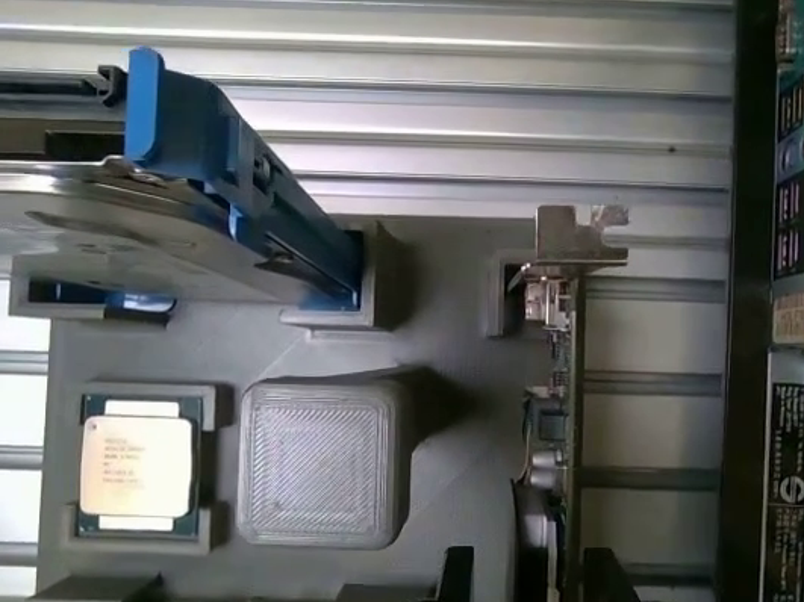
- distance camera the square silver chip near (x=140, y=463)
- 0.225 m.
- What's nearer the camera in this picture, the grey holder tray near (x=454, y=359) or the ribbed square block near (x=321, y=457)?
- The ribbed square block.
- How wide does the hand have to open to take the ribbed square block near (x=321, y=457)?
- 0.029 m.
